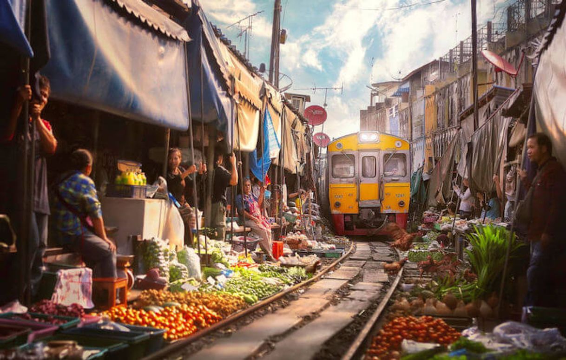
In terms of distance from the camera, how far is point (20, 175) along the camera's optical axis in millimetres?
4496

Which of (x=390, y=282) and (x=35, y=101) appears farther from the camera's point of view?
(x=390, y=282)

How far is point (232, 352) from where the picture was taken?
4.47 metres

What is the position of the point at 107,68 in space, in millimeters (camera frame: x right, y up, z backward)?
(-1792, 1141, -5312)

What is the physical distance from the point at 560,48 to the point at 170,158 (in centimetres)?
532

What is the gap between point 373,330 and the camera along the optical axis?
5621mm

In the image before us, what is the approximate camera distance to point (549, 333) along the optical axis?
4.08m

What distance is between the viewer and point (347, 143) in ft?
61.5

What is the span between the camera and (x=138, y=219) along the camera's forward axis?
6.46m

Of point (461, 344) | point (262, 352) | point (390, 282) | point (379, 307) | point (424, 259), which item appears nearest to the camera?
point (461, 344)

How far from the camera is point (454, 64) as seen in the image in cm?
3338

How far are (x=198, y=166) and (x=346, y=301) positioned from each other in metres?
3.35

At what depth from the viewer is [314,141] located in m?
24.8

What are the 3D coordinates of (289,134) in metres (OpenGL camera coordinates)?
(0.20, 1.36, -15.53)

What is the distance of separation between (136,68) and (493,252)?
480 centimetres

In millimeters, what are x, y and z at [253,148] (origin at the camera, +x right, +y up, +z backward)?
(-604, 637, -10508)

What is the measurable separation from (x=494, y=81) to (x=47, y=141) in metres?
23.0

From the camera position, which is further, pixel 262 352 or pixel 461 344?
pixel 262 352

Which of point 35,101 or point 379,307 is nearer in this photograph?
point 35,101

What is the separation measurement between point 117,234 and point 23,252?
216 centimetres

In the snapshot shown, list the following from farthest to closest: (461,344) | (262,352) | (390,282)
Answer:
(390,282), (262,352), (461,344)

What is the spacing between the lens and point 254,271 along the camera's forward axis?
333 inches

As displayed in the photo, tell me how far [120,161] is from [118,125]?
1364 mm
